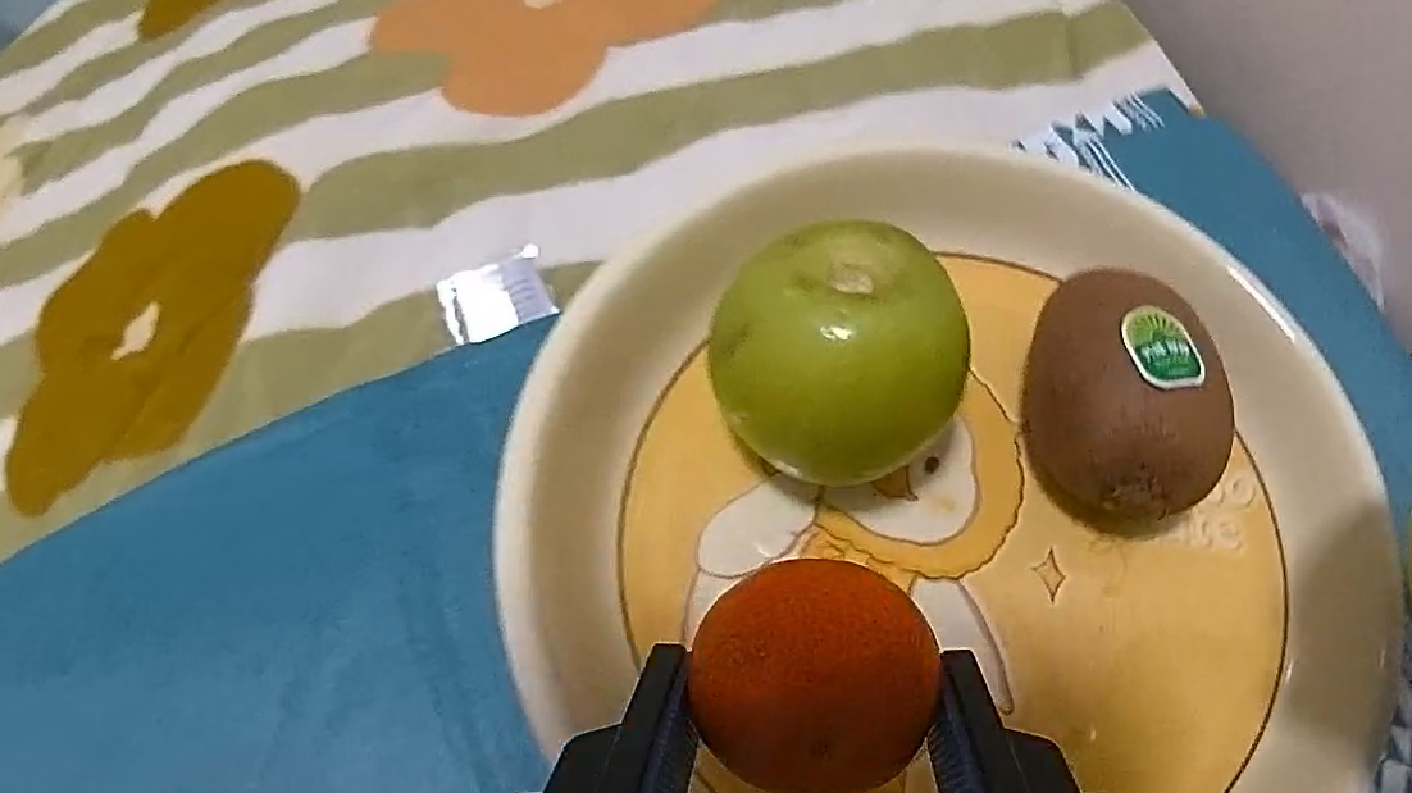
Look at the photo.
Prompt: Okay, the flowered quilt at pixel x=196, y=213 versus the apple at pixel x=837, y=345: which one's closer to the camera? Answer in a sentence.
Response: Of the two, the flowered quilt at pixel x=196, y=213 and the apple at pixel x=837, y=345, the one nearest the camera is the apple.

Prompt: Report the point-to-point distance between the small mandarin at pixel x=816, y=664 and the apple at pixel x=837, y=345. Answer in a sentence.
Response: The distance from the small mandarin at pixel x=816, y=664 to the apple at pixel x=837, y=345 is 6.1 centimetres.

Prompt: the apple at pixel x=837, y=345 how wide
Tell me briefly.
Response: In reality, the apple at pixel x=837, y=345 is 5.1 centimetres wide.

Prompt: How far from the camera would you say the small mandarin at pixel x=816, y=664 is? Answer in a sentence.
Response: The z-distance from the camera to the small mandarin at pixel x=816, y=664 is 10.4 centimetres.

